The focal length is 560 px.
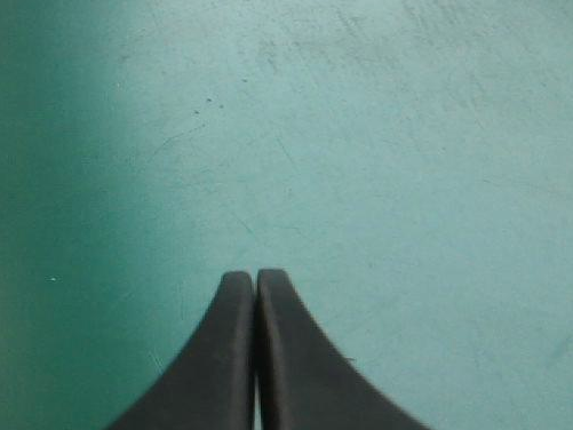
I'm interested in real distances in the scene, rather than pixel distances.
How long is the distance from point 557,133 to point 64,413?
312 millimetres

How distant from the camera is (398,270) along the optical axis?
0.980 feet

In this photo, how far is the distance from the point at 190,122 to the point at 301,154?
0.075 meters

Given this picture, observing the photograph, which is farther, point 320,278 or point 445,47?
point 445,47

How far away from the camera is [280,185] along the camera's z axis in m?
0.329

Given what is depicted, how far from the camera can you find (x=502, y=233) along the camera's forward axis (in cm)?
31.2

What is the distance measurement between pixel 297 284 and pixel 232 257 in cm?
3.7

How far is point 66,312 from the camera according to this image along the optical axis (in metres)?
0.282

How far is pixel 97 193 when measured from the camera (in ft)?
1.061

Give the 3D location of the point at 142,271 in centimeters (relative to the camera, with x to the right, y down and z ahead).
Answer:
(-7.5, 3.0, 29.5)

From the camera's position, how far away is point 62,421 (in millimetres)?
254

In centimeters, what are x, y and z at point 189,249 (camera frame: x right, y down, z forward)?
(-5.2, 1.9, 30.4)

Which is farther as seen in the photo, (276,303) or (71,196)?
(71,196)

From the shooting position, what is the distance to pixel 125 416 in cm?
7.0

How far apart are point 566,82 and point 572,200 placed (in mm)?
98

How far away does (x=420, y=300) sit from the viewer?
0.290 m

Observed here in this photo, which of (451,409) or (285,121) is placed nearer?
(451,409)

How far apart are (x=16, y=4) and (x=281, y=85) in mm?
230

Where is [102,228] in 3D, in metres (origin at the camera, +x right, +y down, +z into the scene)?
(-0.102, 0.007, 0.310)

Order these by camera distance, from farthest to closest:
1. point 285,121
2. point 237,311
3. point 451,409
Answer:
point 285,121, point 451,409, point 237,311

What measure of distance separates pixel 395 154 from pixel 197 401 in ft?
0.938

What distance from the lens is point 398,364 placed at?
0.272 meters

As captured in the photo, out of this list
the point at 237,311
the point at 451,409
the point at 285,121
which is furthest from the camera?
the point at 285,121
